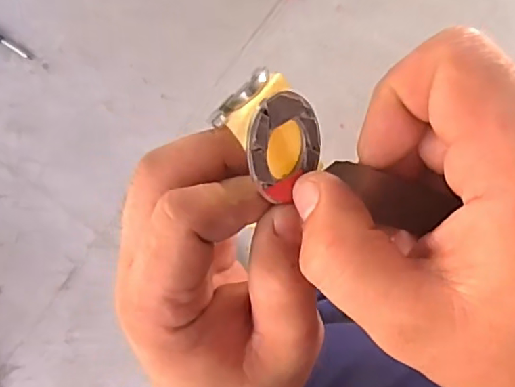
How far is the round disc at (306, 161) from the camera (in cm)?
18.8
